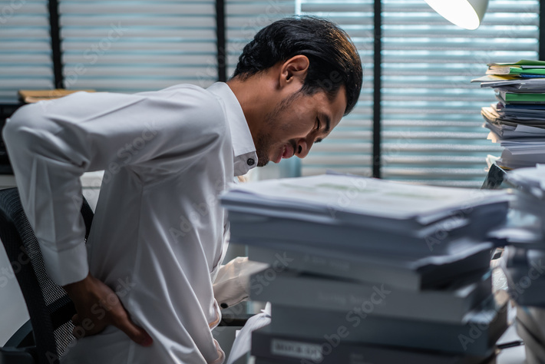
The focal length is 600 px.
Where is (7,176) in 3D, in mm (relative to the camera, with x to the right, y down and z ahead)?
(-906, -19, 2084)

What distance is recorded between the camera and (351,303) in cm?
66

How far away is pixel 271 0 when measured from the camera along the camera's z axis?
8.31 feet

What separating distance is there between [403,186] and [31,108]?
0.62 meters

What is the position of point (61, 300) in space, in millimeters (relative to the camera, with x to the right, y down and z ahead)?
(-434, 245, 1248)

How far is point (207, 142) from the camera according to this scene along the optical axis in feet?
3.67

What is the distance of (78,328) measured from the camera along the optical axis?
1168mm

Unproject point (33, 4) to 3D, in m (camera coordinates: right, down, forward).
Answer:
(-1.01, -0.75, 2.58)

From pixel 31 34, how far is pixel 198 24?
72 cm

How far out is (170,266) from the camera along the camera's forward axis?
3.78 feet

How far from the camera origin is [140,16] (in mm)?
2576

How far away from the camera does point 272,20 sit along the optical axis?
2525mm

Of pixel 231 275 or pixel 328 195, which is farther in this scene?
pixel 231 275

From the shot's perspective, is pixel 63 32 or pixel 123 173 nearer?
pixel 123 173

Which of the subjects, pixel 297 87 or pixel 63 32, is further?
pixel 63 32

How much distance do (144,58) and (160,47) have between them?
8cm

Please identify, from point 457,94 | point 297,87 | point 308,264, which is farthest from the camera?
point 457,94

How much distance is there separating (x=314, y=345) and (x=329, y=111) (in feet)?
2.60

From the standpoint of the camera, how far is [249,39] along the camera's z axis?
2556mm

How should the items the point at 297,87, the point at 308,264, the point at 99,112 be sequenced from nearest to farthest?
the point at 308,264
the point at 99,112
the point at 297,87

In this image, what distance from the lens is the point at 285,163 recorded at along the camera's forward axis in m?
2.49

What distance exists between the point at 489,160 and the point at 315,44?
0.57 m

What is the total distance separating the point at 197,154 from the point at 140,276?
0.26 m
